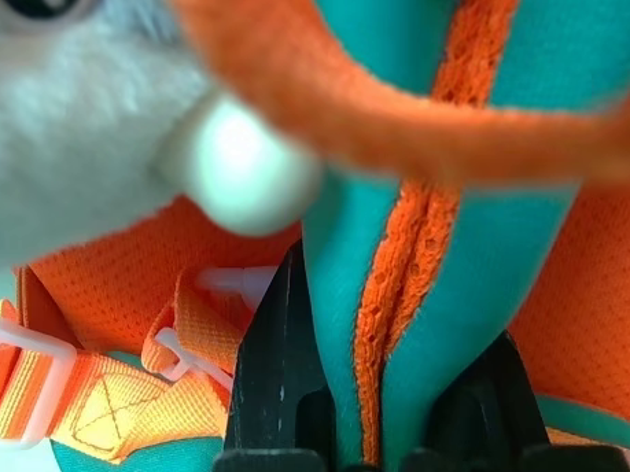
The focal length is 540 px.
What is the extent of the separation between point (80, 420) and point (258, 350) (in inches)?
2.42

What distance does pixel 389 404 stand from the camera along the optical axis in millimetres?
83

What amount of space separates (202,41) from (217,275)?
0.245 ft

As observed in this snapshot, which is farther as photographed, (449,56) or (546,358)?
(546,358)

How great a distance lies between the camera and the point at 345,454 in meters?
0.09

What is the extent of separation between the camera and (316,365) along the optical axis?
82 millimetres

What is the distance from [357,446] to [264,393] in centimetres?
1.8

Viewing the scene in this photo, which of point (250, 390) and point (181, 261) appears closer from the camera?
point (250, 390)

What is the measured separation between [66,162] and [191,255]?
69mm

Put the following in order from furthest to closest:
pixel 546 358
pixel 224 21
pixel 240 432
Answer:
pixel 546 358 → pixel 240 432 → pixel 224 21

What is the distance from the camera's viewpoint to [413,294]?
2.87 inches

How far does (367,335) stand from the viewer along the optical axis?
7.6 centimetres

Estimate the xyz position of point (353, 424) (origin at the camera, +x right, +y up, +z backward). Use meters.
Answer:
(0.006, -0.029, -0.083)

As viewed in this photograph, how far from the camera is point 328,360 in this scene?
8.0 cm

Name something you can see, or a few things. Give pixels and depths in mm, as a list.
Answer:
- teal edging (487, 269): 70 mm

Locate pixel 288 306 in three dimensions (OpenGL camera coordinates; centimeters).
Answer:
(-0.4, -1.2, -9.1)

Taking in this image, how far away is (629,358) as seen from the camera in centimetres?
10.4

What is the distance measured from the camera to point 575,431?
4.16 inches
